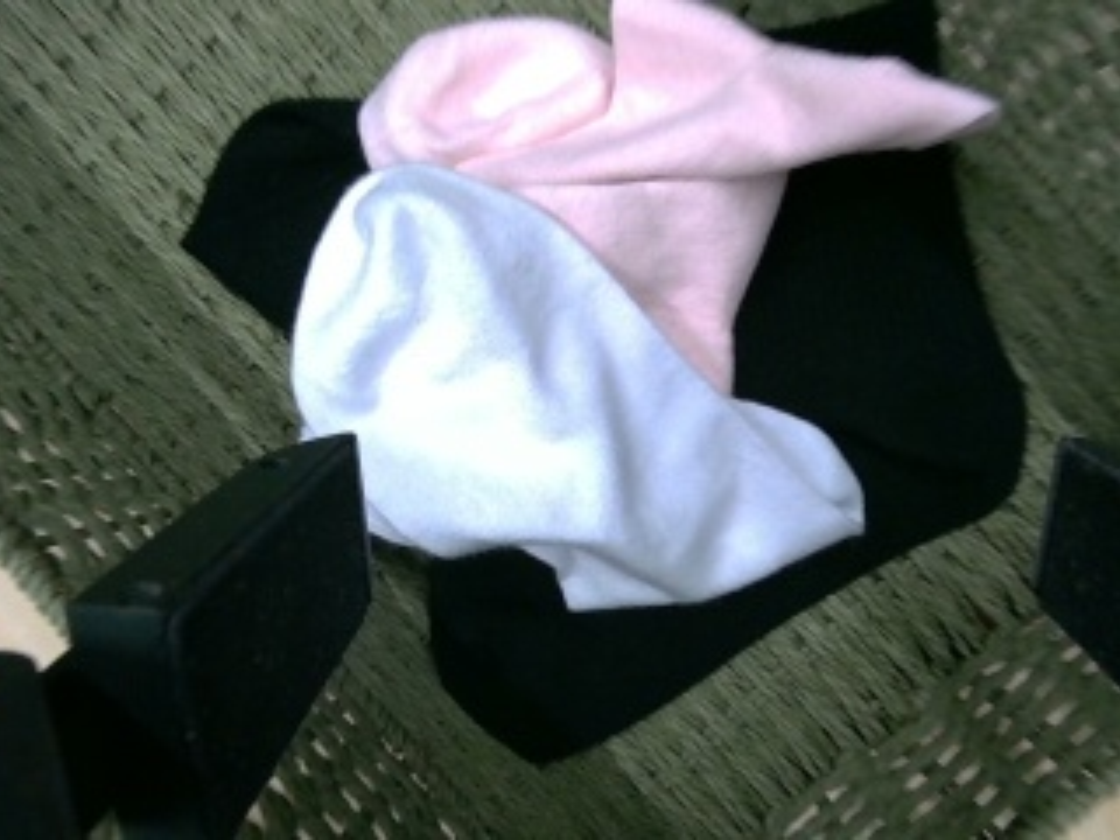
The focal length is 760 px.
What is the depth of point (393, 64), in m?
0.22
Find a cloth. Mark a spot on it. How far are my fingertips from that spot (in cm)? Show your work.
Where the fingertips would meet: pixel (695, 464), depth ≈ 11.2 cm
Cloth: pixel (551, 442), depth ≈ 17.2 cm
Ahead = object depth - fingertip depth = 17.2 - 11.2 = 6.0 cm
Right of the fingertips ≈ -2.8 cm
Down from the fingertips ≈ -0.1 cm
Total distance = √(ahead² + right² + down²) = √(6.0² + (-2.8)² + (-0.1)²) = 6.6 cm
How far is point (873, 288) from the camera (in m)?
0.21
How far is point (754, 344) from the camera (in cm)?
20.9
